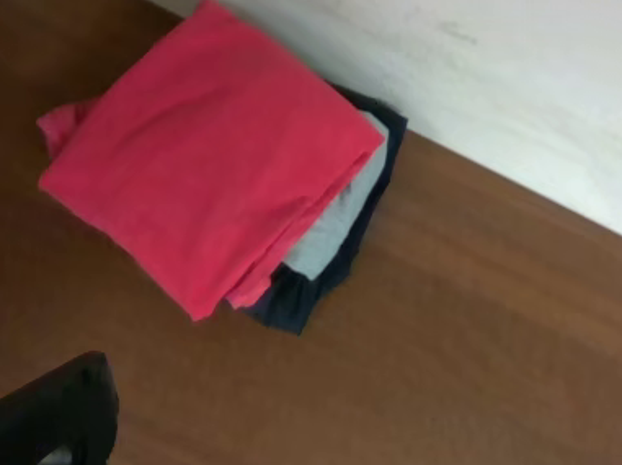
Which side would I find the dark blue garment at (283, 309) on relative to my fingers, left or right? left
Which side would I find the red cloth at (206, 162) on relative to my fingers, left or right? left
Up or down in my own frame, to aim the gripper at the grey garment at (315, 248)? down
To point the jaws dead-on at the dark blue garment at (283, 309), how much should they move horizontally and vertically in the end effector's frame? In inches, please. 3.4 left / 9.5 down
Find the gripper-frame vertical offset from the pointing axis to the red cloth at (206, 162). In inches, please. 4.0 down
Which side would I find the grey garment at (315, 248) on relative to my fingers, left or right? left
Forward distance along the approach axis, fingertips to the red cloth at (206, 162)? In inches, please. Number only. 13.3
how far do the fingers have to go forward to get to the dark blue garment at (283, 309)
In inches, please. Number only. 12.6
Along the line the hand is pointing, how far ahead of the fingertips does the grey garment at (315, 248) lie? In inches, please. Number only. 12.9
